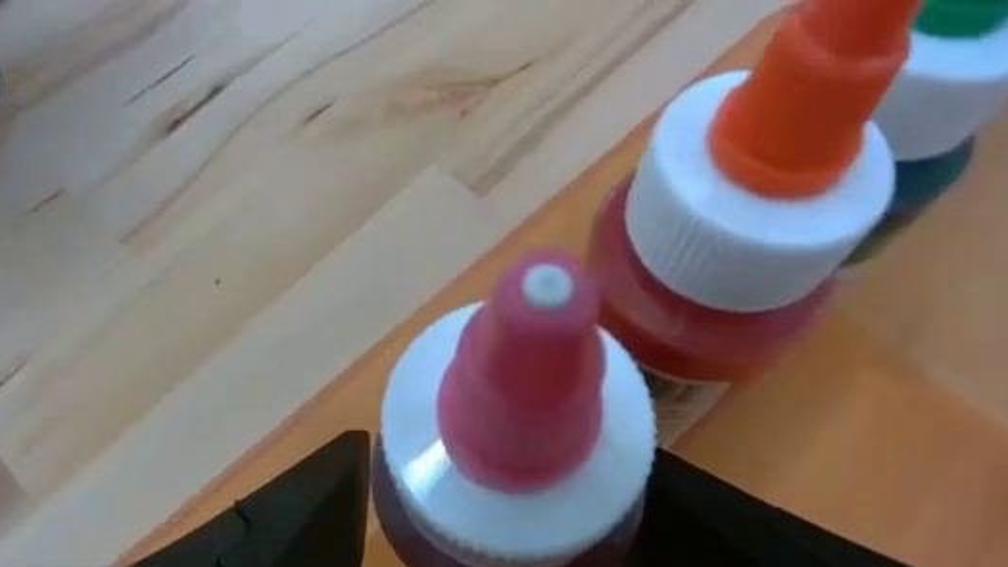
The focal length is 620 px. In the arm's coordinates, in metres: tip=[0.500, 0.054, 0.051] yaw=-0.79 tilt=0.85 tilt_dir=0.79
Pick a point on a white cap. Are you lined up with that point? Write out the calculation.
White cap: at (436, 491)
Going straight down, the gripper lands at: (488, 460)
Gap right in the picture ≈ -0.008 m
Gap up in the picture ≈ -0.016 m
Picture right, in the arm's axes = (cos(yaw), sin(yaw)) = (cos(-0.79), sin(-0.79)) = (0.704, -0.710)
Picture up, in the arm's axes = (-sin(yaw), cos(yaw)) = (0.710, 0.704)
Move = gap right * picture right + gap up * picture up = -0.008 * (0.704, -0.710) + (-0.016) * (0.710, 0.704) = (-0.017, -0.006) m
Target = tip + move = (0.500, 0.054) + (-0.017, -0.006) = (0.483, 0.048) m
Length of the move = sqrt((-0.017)^2 + (-0.006)^2) = 0.018 m
Lined up (within 0.02 m)? 0.018 < 0.02, so yes
